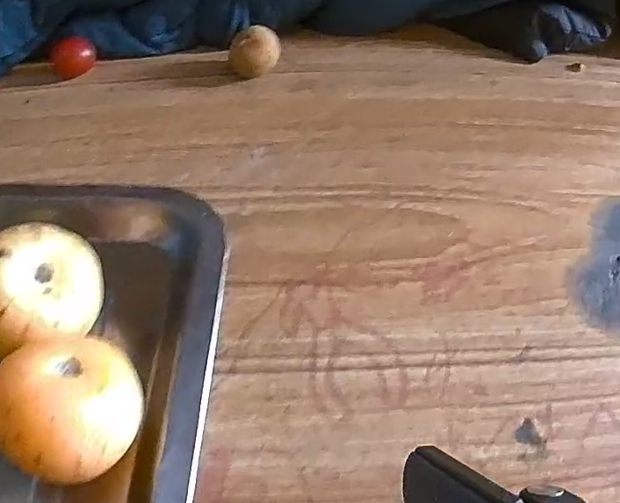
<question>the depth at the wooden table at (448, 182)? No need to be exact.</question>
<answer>30 cm</answer>
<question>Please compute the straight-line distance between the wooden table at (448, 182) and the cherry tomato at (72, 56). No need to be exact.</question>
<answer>22 cm</answer>
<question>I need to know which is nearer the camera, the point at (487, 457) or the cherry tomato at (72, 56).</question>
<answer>the point at (487, 457)</answer>
